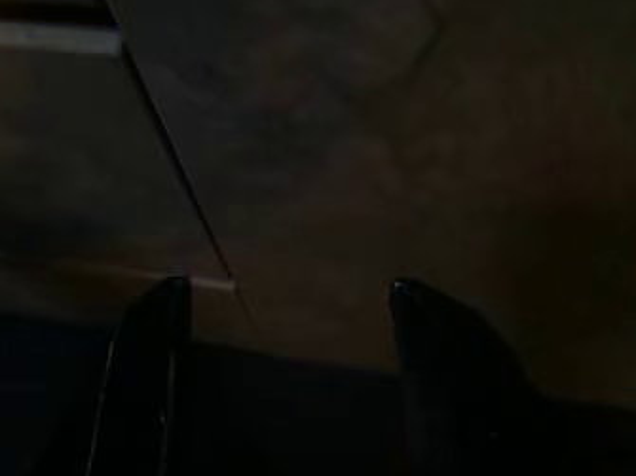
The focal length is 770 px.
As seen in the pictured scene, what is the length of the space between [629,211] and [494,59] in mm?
97

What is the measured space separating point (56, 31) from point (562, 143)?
128 millimetres

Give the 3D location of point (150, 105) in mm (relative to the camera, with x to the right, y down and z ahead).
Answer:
(-46, -37, 207)

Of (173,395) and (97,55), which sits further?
(97,55)

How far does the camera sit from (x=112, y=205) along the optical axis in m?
0.308

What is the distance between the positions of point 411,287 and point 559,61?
0.255 feet

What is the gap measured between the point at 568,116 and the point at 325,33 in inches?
2.52

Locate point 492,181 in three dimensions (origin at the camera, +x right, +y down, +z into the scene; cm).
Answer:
(5.0, -1.7, 23.0)

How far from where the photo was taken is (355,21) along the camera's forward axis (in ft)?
0.511

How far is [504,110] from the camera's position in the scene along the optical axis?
7.35 inches

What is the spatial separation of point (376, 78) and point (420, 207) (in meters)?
0.088

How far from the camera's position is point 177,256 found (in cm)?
37.5

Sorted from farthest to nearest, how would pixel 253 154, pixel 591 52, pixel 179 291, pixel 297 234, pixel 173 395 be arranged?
pixel 297 234
pixel 253 154
pixel 591 52
pixel 179 291
pixel 173 395

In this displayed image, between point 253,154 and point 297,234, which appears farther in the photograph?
point 297,234

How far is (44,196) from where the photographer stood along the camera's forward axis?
0.310 m

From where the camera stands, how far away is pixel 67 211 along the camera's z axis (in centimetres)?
32.9

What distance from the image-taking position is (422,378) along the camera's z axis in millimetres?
99

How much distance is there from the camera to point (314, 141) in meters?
0.217

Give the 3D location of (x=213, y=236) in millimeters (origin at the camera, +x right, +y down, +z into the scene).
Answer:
(-46, -1, 332)

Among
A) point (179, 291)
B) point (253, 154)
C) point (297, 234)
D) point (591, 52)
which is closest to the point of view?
point (179, 291)

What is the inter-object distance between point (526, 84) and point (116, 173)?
5.92 inches

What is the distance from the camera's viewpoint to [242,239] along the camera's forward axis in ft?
1.088

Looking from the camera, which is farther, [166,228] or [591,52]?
[166,228]
